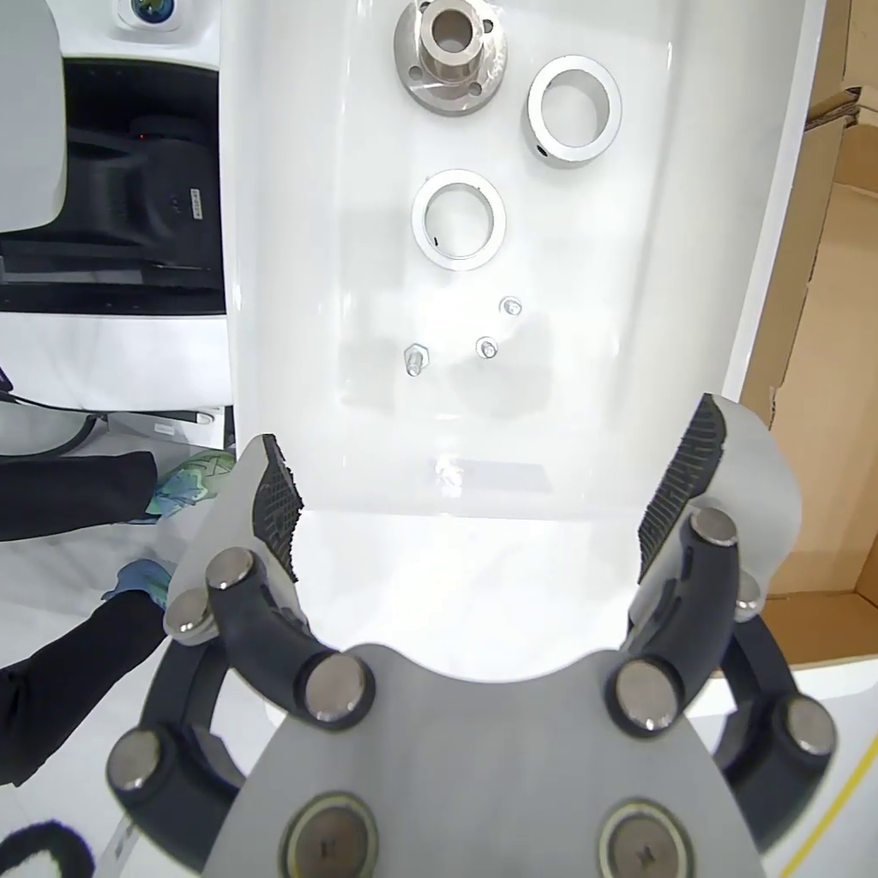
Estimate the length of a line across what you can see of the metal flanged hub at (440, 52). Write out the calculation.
Actual span: about 5.4 cm
Edges: (394, 52), (506, 52)
Span in pixels = 506 - 394 = 112 px
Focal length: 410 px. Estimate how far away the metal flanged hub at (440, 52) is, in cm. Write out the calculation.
Depth = focal length * actual span / span in pixels = 410 * 5.4 / 112 = 19.8 cm
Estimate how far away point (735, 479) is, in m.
0.087
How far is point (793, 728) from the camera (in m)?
0.060
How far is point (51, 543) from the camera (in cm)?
93.1
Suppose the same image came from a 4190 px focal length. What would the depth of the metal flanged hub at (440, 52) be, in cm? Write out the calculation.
Depth = focal length * actual span / span in pixels = 4190 * 5.4 / 112 = 202.0 cm
